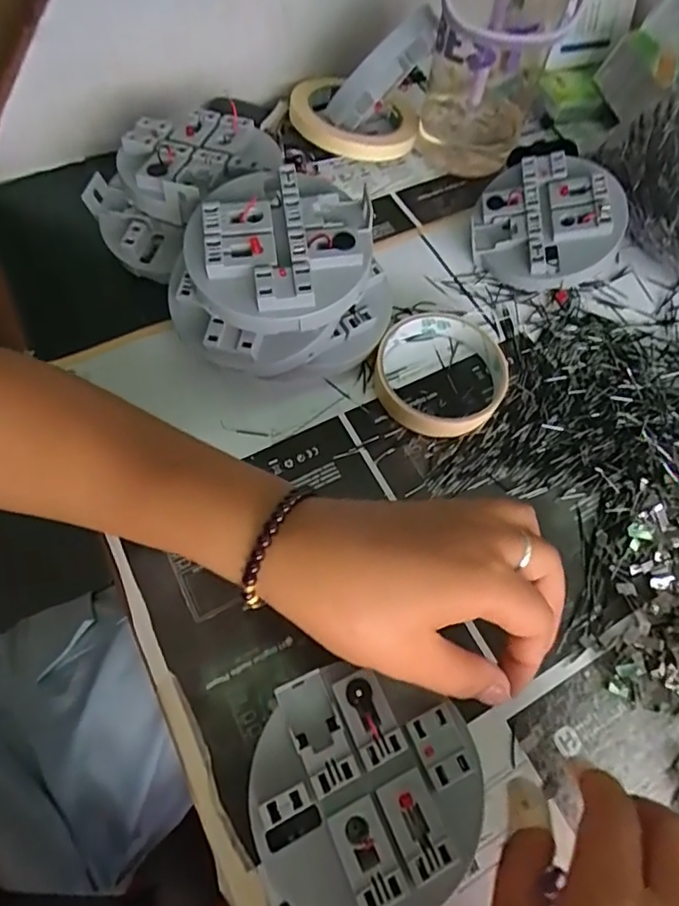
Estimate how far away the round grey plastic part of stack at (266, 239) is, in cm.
30.6
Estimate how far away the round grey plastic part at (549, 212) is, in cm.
39.7
